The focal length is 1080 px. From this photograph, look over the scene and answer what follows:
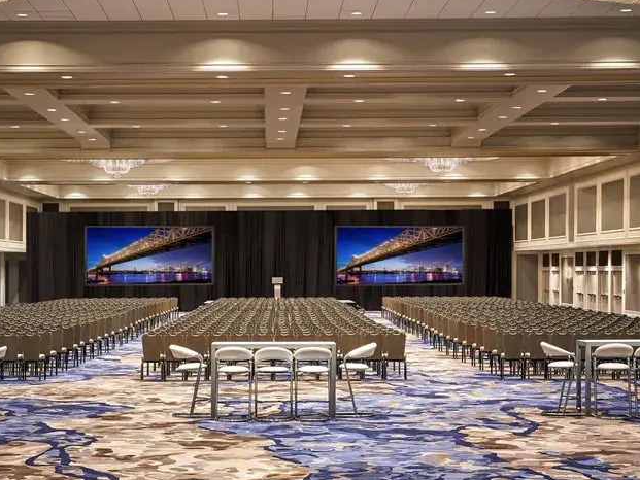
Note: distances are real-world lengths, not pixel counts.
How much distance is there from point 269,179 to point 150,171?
11.7ft

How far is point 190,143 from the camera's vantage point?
25.1 metres

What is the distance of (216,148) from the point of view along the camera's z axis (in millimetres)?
25200

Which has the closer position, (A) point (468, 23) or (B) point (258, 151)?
(A) point (468, 23)

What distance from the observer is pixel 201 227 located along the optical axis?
40.2 meters

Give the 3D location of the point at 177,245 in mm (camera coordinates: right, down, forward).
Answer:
(-5318, 216, 40244)

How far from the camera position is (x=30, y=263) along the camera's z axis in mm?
39573

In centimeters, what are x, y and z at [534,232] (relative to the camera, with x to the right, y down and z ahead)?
(734, -26, 3712)

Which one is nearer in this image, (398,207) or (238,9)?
(238,9)

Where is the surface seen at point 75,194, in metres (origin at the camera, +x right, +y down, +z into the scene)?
(-9.15, -1.71, 40.34)

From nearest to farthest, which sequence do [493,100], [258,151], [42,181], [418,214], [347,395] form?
[347,395], [493,100], [258,151], [42,181], [418,214]

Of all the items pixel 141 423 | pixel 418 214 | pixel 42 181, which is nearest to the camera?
pixel 141 423

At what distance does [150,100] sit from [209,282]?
2159 cm

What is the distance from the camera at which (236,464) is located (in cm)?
779

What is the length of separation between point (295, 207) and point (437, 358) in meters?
23.8

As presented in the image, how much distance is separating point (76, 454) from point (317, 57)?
7.77 metres

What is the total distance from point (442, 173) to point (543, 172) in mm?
4954

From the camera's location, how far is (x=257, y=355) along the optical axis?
405 inches

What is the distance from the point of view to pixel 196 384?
1127cm

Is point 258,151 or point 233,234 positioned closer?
point 258,151

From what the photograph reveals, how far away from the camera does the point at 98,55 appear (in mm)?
14508

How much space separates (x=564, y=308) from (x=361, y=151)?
591 centimetres

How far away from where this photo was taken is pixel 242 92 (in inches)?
735
